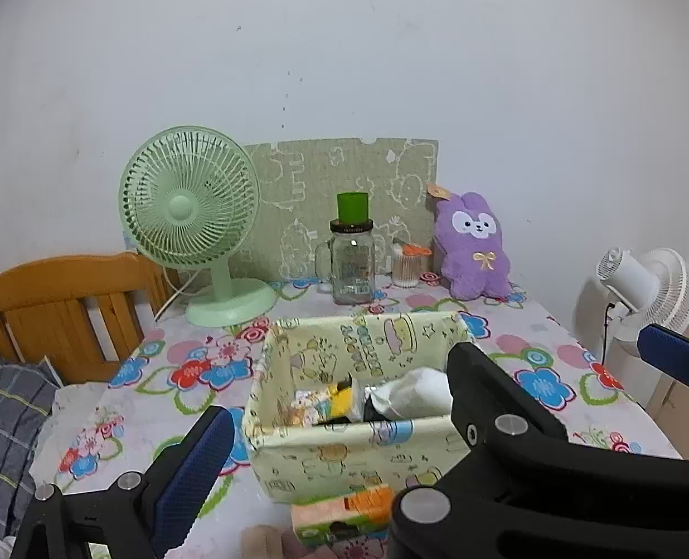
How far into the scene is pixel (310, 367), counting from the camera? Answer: about 35.0cm
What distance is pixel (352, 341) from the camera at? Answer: about 34.2cm
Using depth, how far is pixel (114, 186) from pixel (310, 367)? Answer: about 60.4cm
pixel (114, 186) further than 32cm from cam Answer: yes
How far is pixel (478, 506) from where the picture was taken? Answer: about 4.5cm
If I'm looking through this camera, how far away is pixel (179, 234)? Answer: about 43.6cm
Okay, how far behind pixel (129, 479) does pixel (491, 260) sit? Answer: about 50.8cm
